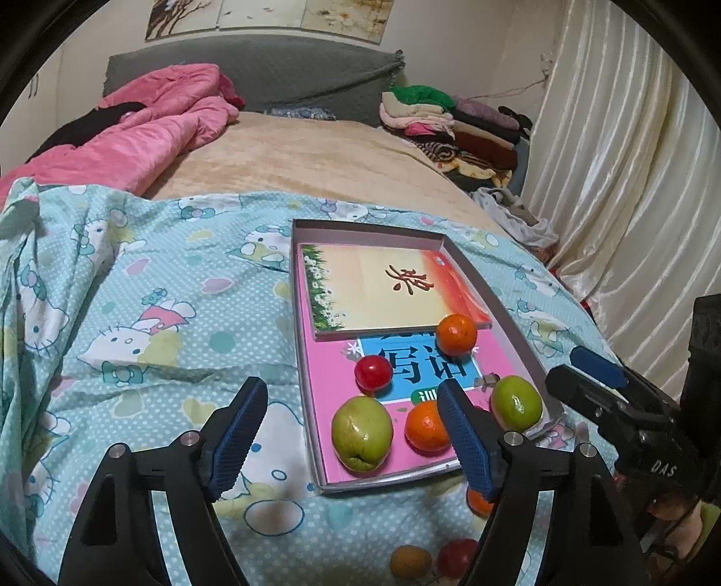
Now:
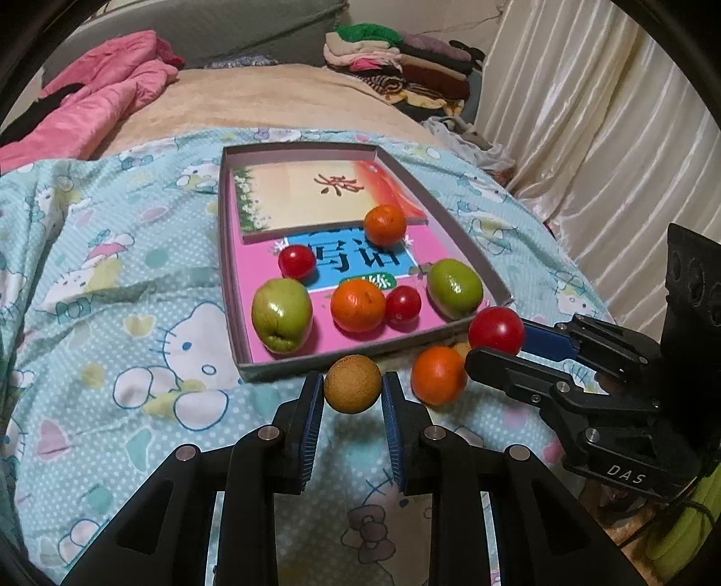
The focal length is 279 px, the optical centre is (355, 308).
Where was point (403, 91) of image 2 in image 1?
[455, 160]
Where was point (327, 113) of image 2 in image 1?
[389, 186]
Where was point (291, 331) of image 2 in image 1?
[374, 457]
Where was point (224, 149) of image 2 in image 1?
[293, 221]
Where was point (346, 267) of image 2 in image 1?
[417, 378]
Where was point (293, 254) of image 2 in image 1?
[372, 366]
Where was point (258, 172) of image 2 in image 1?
[329, 255]
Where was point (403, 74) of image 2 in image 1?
[455, 142]
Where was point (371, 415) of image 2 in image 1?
[431, 525]
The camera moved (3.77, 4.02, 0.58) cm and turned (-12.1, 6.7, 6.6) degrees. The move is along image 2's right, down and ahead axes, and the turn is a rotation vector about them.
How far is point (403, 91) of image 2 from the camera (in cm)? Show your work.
Match in image 1: (455, 160)
Lens distortion: too large to triangulate
Depth ≈ 120.6 cm
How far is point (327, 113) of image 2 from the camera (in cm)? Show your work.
Match in image 1: (389, 186)
Lens distortion: too large to triangulate
Depth ≈ 53.9 cm
